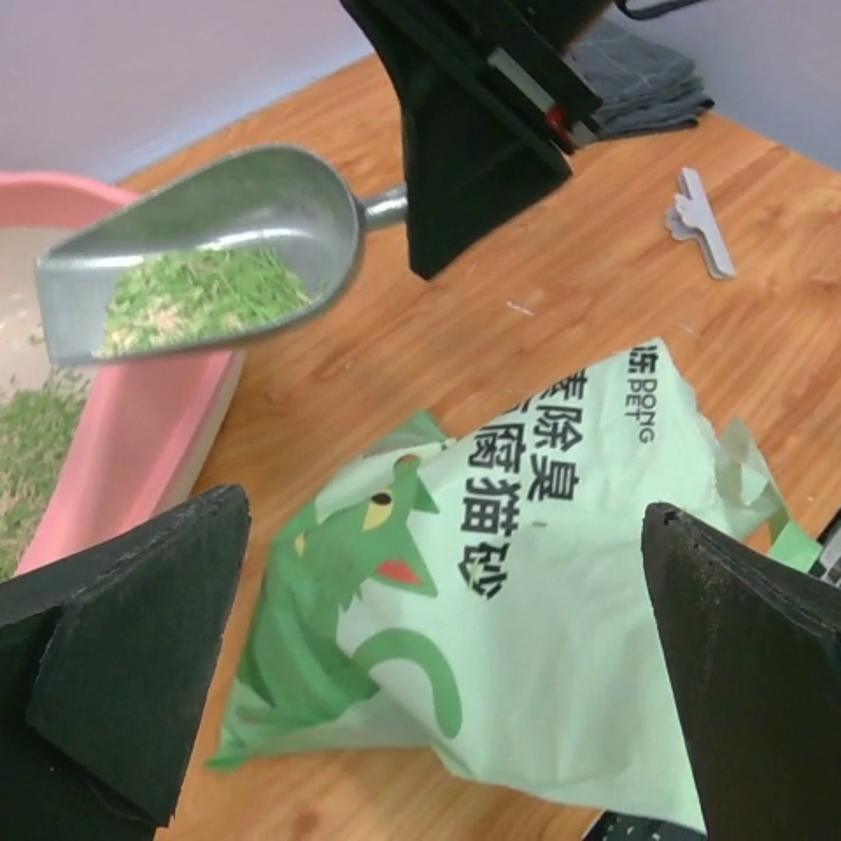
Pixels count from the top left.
Operator: Cutting the print down the middle and keeping only the left piece, would you still have most of the scoop near (281, 200)? Answer in JSON.
Robot: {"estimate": "yes"}
Operator: What sign is the scoop near (281, 200)'s horizontal offset from centre if rightward counts as positive, positive or negative? Answer in JSON.
Robot: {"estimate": "negative"}
